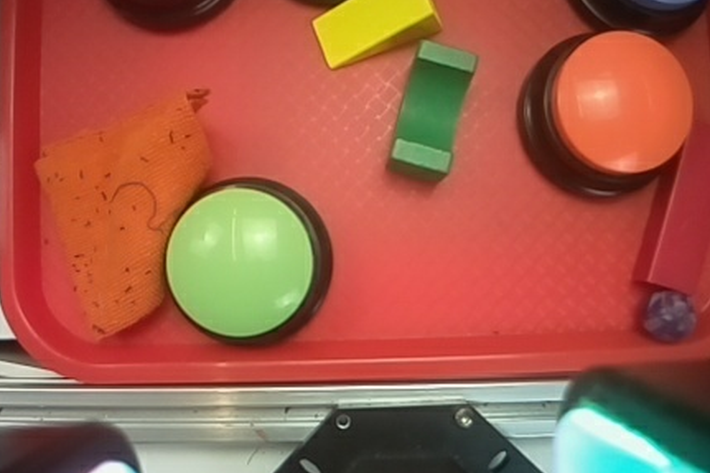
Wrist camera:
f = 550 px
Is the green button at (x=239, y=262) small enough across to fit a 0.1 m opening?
yes
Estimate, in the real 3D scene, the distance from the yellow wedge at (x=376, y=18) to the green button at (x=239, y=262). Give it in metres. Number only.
0.142
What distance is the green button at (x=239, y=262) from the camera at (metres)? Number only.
0.252
